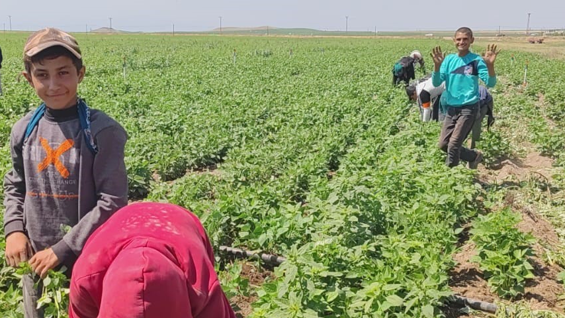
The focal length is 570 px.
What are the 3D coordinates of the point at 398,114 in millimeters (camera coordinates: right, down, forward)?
(2318, -877, 11832)

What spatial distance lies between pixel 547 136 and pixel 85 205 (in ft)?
31.8

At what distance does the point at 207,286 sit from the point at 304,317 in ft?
5.17

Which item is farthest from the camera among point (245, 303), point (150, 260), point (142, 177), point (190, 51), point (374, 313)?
point (190, 51)

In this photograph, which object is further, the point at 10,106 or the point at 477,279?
the point at 10,106

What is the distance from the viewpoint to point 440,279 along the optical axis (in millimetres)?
3784

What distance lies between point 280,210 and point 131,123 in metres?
6.52

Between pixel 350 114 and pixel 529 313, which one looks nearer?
pixel 529 313

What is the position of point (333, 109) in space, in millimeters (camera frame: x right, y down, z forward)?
(1084, -1041, 12550)

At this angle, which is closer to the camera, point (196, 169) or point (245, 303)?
point (245, 303)

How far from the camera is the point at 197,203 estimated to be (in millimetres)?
5808

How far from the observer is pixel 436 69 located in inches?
271

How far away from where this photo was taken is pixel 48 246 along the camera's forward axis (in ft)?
8.27

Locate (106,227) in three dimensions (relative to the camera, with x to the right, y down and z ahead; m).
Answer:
(-0.56, 0.22, 1.78)

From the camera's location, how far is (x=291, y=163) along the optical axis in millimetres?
7850

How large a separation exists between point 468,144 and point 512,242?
16.0 ft

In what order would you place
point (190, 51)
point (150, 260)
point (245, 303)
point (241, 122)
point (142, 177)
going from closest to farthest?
point (150, 260), point (245, 303), point (142, 177), point (241, 122), point (190, 51)

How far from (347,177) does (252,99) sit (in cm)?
837

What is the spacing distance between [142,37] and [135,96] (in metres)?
59.9

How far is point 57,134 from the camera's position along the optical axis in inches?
95.1

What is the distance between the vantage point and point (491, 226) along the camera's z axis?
485cm

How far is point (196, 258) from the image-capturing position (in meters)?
1.65

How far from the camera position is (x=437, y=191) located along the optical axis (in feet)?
18.8
